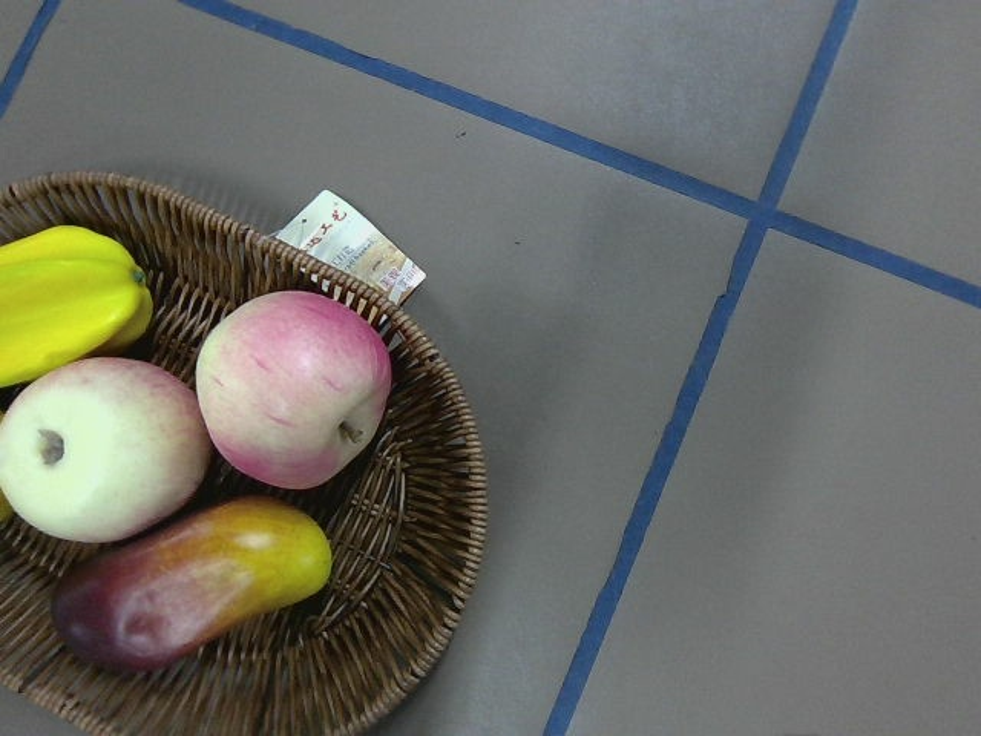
[INFO] camera-nearest of the apple seen at column 295, row 368 and the paper tag: The apple.
[INFO] the apple seen at column 295, row 368 span across: 79mm.
[INFO] camera range to the basket: 329mm.
